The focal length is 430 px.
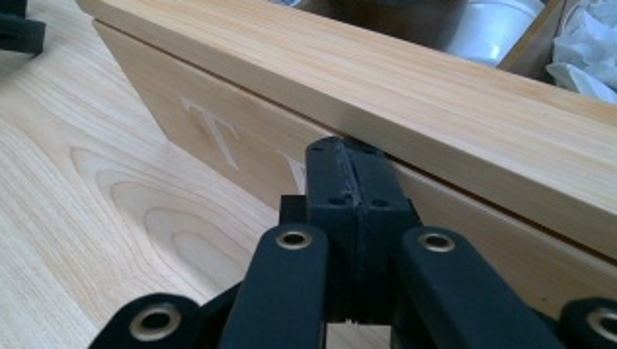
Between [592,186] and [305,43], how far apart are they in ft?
0.232

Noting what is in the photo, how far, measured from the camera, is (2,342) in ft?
0.569

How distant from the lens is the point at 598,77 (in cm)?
10.4

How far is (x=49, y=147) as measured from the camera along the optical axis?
0.796ft

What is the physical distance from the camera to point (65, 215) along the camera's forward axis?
0.685 feet

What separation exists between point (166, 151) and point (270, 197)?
0.251ft

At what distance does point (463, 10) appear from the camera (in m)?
0.136

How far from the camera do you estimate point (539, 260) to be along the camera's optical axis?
76mm

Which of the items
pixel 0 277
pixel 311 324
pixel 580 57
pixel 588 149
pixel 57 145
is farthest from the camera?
pixel 57 145

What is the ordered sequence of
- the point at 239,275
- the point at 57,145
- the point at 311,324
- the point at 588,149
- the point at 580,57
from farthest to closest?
the point at 57,145 > the point at 239,275 > the point at 580,57 > the point at 588,149 > the point at 311,324

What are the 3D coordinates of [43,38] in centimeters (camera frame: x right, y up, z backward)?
(-19.3, 10.0, -30.3)

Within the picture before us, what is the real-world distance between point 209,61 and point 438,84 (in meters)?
0.067

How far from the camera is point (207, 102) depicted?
0.148 m

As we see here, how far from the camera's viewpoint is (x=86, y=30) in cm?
31.9

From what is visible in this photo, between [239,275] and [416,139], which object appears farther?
[239,275]

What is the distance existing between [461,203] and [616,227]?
2.4 cm

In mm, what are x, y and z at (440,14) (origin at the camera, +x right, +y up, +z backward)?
(40, 49, -128)

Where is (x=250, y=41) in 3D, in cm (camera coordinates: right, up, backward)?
(-1.6, 3.6, -11.4)

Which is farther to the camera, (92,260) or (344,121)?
(92,260)

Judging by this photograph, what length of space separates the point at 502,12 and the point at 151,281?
171 millimetres

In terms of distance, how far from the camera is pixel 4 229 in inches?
8.30

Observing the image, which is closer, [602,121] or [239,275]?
[602,121]
